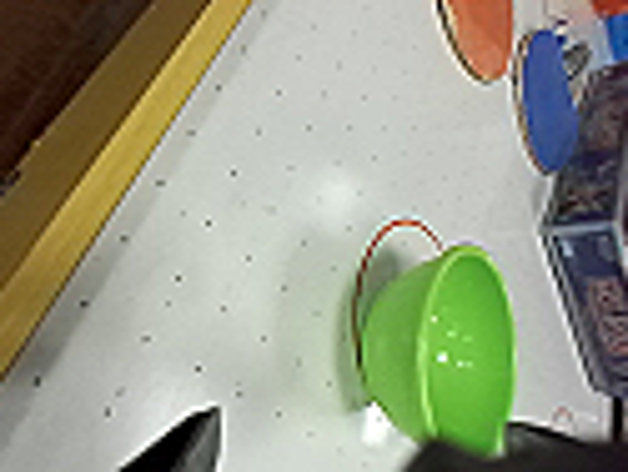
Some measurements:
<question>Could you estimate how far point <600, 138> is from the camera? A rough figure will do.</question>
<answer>Roughly 58 cm from the viewpoint.</answer>
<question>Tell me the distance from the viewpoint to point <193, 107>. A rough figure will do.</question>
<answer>I'd say 18 cm.</answer>
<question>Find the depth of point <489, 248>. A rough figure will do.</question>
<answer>Somewhere near 41 cm.</answer>
